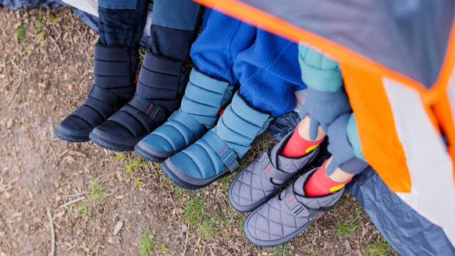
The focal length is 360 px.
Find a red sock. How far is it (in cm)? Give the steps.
Pixel: (322, 183)
Edge pixels: (305, 186), (351, 179)
Span in the image = √((351 - 305)² + (186 - 179)²) = 47 px
Actual span ≈ 10.4 cm
Distance = focal length · actual span / span in the image = 360 · 10.4 / 47 = 79.7 cm
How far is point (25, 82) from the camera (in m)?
1.176
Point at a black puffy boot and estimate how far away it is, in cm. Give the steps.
Pixel: (144, 104)
Edge pixels: (108, 148), (180, 61)
Span in the image = √((180 - 108)² + (148 - 61)²) = 113 px
Actual span ≈ 28.6 cm
Distance = focal length · actual span / span in the image = 360 · 28.6 / 113 = 91.1 cm
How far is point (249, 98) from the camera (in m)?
0.836
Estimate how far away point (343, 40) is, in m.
0.423
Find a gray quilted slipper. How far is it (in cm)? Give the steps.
Pixel: (287, 214)
Edge pixels: (247, 237), (343, 189)
Span in the image = √((343 - 247)² + (237 - 189)²) = 107 px
Actual span ≈ 26.2 cm
Distance = focal length · actual span / span in the image = 360 · 26.2 / 107 = 88.1 cm
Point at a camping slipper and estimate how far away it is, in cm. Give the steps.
Pixel: (217, 147)
Edge pixels: (175, 183), (260, 112)
Span in the image = √((260 - 175)² + (183 - 112)²) = 111 px
Actual span ≈ 26.5 cm
Distance = focal length · actual span / span in the image = 360 · 26.5 / 111 = 85.9 cm
